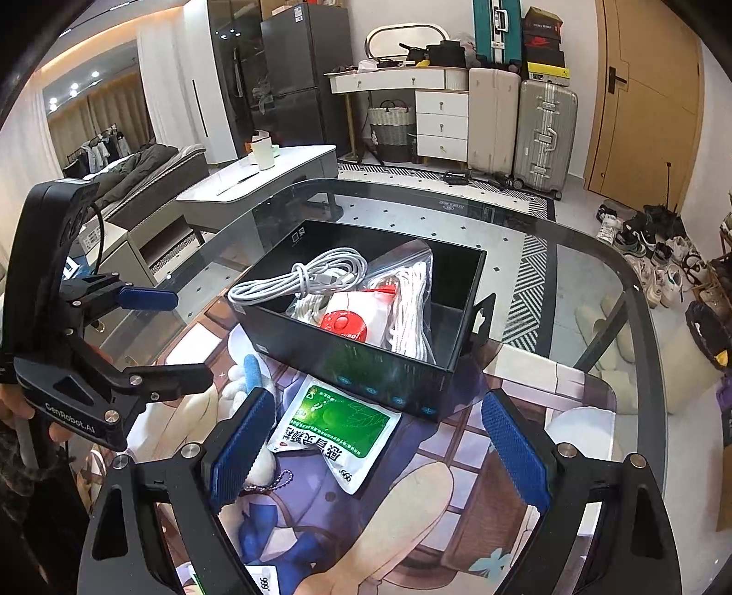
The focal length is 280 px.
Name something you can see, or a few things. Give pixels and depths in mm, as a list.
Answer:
- blue ear [247,373]: 196 mm
- green-and-white soft packet [338,430]: 178 mm
- black open box [366,366]: 169 mm

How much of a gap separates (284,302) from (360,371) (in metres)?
0.123

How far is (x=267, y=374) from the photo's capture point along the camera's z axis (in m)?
0.231

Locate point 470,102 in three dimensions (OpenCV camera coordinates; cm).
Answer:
(59.8, -117.1, 130.0)

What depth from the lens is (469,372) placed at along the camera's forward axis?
21.4 cm

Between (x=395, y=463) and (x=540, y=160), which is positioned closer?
(x=395, y=463)

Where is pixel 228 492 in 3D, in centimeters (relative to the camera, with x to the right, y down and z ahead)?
(-4.2, 5.7, 6.2)

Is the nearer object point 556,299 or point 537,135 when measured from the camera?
point 556,299

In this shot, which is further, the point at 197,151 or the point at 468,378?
the point at 197,151

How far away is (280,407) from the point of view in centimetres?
20.8

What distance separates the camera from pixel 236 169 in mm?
1151

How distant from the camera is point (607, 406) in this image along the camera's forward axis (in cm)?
16.4

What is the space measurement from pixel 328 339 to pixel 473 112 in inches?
69.19

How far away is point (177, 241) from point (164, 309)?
5.661 ft

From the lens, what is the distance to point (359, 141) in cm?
207.7

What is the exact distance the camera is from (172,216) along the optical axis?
1.449m

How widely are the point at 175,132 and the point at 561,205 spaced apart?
390.0 centimetres

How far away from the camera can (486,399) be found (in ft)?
0.342
